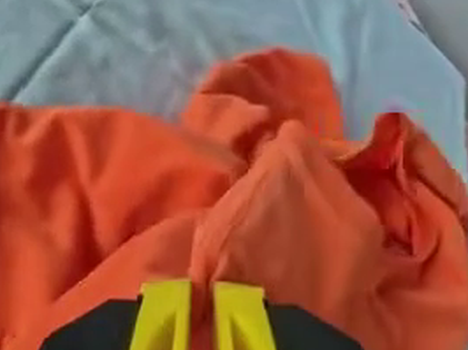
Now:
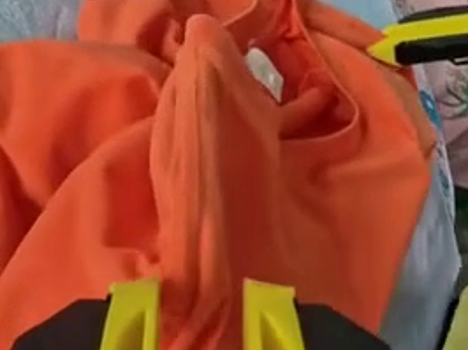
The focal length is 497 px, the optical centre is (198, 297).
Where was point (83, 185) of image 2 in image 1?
[146, 246]
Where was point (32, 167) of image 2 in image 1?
[108, 222]
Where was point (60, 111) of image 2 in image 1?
[146, 182]
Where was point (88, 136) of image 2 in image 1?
[164, 209]
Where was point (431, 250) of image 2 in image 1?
out of view
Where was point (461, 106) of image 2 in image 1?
out of view
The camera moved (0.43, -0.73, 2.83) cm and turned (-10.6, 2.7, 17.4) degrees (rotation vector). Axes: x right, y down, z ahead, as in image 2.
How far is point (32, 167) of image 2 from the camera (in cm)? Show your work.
Same point in image 1: (108, 222)
Lens distortion: too large to triangulate
Estimated depth ≈ 31.4 cm
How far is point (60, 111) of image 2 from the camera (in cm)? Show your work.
Same point in image 1: (146, 182)
Lens distortion: too large to triangulate
Estimated depth ≈ 30.5 cm
